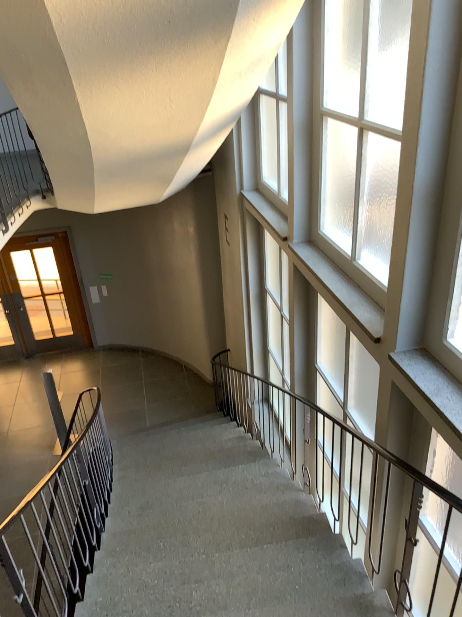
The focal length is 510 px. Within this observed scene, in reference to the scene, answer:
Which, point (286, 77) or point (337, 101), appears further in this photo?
point (286, 77)

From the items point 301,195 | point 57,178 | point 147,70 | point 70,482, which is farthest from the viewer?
point 57,178

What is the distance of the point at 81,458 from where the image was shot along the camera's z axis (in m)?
3.87

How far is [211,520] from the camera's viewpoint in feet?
12.4

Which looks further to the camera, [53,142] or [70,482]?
[53,142]

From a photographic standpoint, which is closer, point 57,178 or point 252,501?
point 252,501

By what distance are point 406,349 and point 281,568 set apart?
1.51 meters

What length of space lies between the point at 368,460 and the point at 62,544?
71.9 inches

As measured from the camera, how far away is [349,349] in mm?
3711

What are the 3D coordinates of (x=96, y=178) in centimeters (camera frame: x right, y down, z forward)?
(-116, -107, 444)

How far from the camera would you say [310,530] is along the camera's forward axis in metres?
3.52

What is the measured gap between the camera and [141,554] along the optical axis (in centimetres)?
332

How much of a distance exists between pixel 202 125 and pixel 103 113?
0.76 meters

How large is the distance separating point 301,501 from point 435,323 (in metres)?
2.19

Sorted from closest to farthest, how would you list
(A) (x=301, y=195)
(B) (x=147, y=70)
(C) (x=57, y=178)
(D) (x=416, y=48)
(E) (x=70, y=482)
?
(D) (x=416, y=48)
(B) (x=147, y=70)
(E) (x=70, y=482)
(A) (x=301, y=195)
(C) (x=57, y=178)

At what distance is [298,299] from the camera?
15.2 feet

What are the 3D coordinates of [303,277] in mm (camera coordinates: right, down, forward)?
(608, -204, 4262)

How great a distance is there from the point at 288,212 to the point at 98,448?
2.57m

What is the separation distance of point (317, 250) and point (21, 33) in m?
2.48

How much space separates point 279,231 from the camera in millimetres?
4785

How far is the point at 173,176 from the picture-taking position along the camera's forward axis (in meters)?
4.78

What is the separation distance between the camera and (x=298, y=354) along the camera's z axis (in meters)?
4.76

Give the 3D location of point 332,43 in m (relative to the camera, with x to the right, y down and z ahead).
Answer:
(0.66, -1.66, 3.31)
